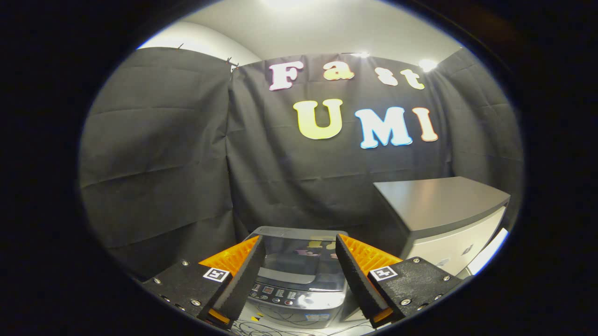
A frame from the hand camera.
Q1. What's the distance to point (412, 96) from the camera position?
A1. 0.783 meters

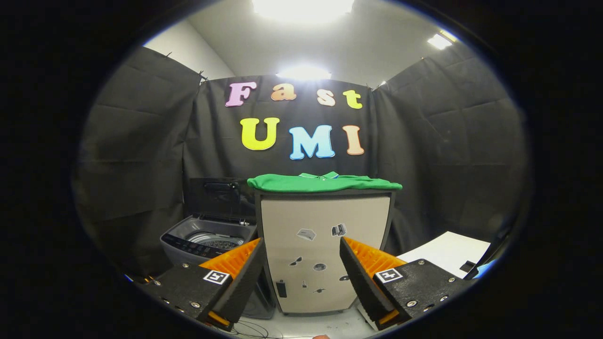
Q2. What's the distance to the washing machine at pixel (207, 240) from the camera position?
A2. 0.584 meters

